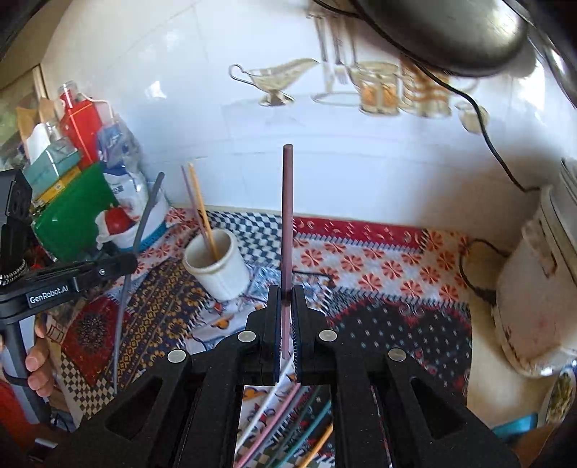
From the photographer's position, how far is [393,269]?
1.140 ft

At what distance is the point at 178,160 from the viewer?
1.422ft

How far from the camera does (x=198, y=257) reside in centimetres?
35.0

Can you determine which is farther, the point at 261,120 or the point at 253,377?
the point at 261,120

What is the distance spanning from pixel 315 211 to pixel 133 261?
1.041 ft

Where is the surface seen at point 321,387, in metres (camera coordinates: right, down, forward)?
(0.052, 0.198, 0.242)

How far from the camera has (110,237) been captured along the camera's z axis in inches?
15.54

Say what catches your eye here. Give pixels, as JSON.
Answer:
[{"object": "purple chopstick", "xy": [287, 216]}]

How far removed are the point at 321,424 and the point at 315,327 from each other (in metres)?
0.236

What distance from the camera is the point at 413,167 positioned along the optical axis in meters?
0.275

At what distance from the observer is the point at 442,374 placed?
205mm

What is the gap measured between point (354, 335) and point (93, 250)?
0.632 m

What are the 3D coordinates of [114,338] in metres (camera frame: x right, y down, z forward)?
(-0.348, 0.209, 0.328)

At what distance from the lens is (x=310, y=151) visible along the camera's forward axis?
32.3 centimetres

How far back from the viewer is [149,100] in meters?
0.330

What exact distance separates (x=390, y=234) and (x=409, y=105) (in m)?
0.223

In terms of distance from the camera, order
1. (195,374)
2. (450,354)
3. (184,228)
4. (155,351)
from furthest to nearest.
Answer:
1. (184,228)
2. (155,351)
3. (450,354)
4. (195,374)

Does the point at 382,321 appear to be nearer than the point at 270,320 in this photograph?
No
